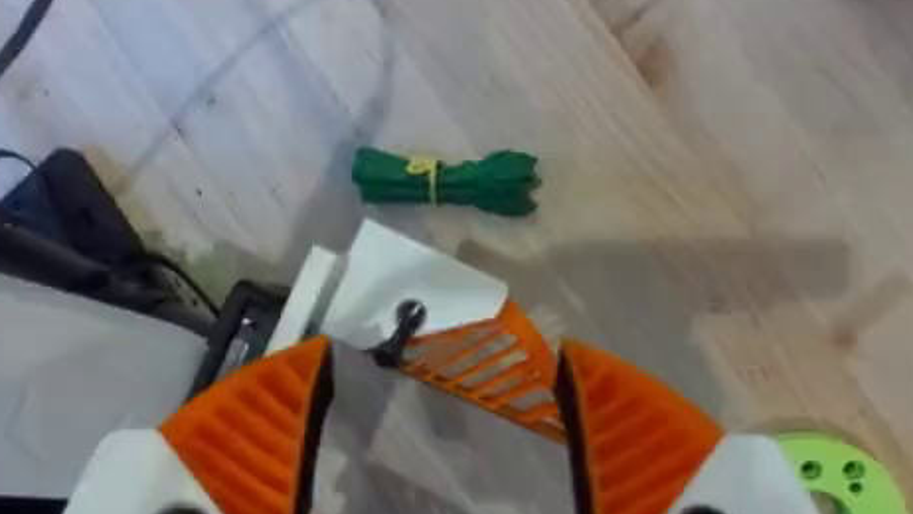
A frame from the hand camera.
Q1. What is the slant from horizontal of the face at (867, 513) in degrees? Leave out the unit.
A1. 0

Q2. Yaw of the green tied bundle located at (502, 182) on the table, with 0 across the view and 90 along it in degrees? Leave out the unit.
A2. 7

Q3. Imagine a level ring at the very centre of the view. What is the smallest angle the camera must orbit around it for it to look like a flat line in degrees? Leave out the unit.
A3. 80

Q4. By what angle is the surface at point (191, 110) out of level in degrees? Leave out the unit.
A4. 0

